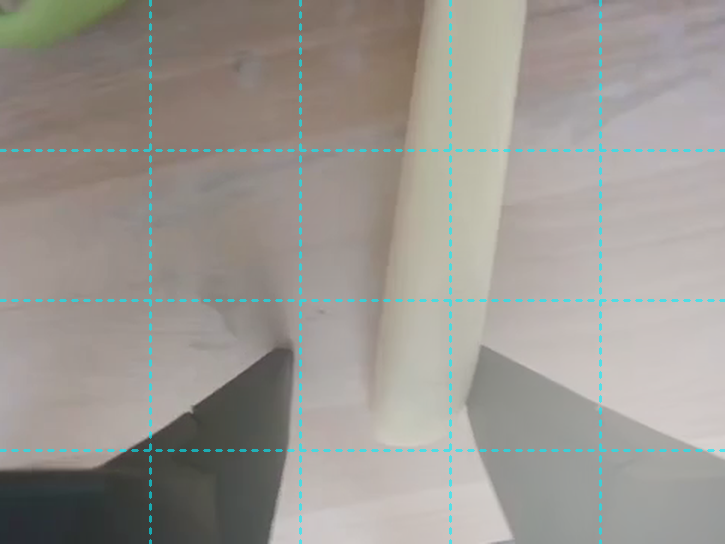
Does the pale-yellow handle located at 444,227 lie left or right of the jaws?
right

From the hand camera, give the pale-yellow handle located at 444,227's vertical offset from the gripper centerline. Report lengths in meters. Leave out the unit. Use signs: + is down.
-0.034

